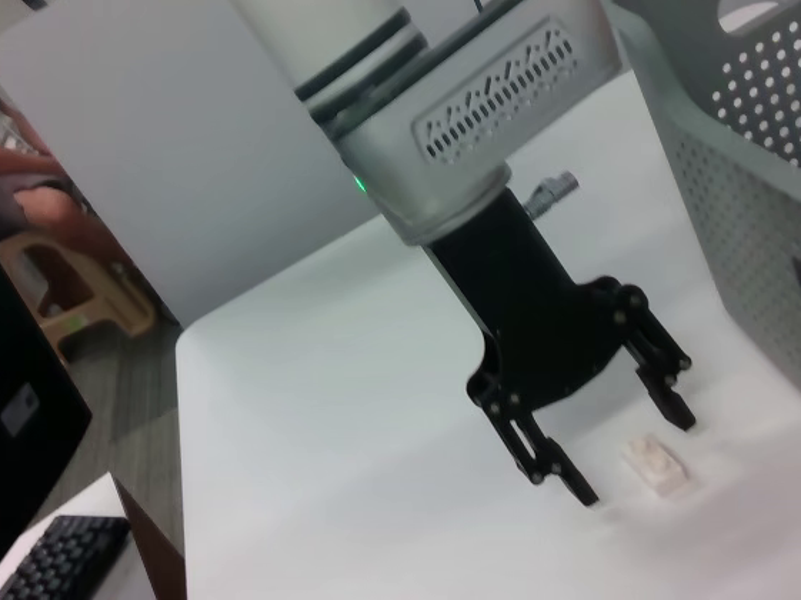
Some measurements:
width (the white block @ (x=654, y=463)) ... 0.020 meters
